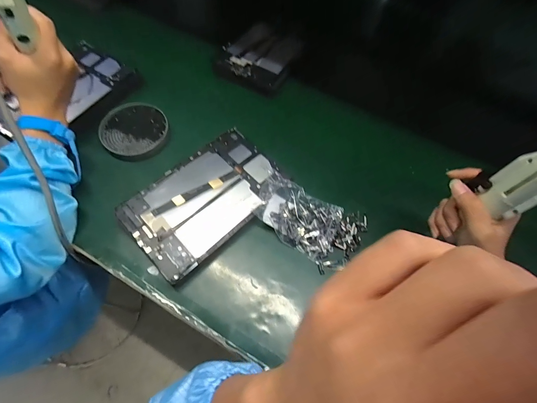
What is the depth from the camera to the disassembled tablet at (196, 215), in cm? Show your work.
Edges: (141, 249), (261, 153)
Actual size across the view ≈ 24.2 cm
Size in the image = sqrt((261 - 141)^2 + (249 - 153)^2) = 154 px
Focal length ≈ 280 px
Depth = focal length * actual size / size in the image = 280 * 24.2 / 154 = 44.0 cm
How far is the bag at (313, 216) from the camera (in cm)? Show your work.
Edges: (260, 195), (360, 244)
Actual size across the view ≈ 17.3 cm
Size in the image = sqrt((360 - 260)^2 + (244 - 195)^2) = 111 px
Depth = focal length * actual size / size in the image = 280 * 17.3 / 111 = 43.6 cm
